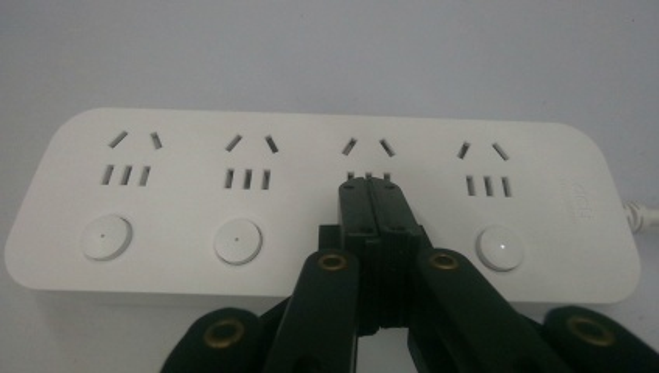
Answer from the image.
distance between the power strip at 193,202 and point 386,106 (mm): 104
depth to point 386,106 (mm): 170
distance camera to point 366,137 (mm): 125
